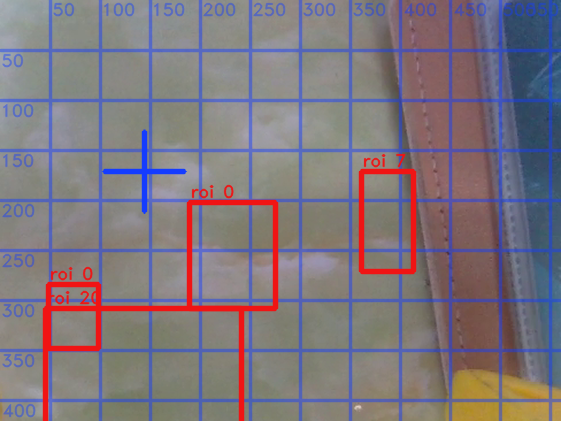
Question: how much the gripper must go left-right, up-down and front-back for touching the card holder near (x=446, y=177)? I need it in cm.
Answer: 4.9 centimetres to the right / 3.3 centimetres up / 2.4 centimetres forward

